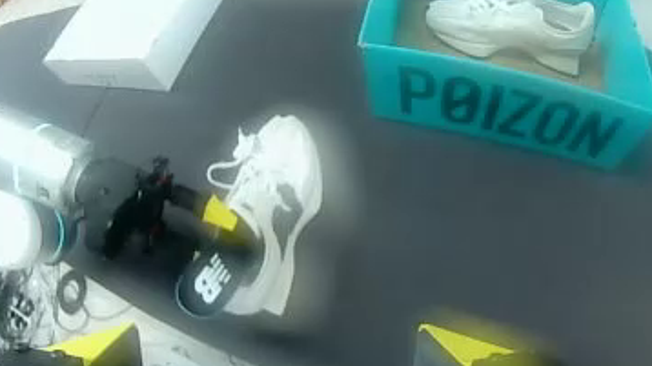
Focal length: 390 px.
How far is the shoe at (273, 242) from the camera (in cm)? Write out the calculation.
True span ~ 25.1 cm
Edge pixels: (258, 131), (283, 312)
Span in pixels = sqrt((283 - 258)**2 + (312 - 131)**2) = 183 px
Depth = focal length * true span / span in pixels = 390 * 25.1 / 183 = 53.5 cm
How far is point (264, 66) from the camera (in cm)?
66.9
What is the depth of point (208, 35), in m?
0.748
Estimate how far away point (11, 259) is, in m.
0.384
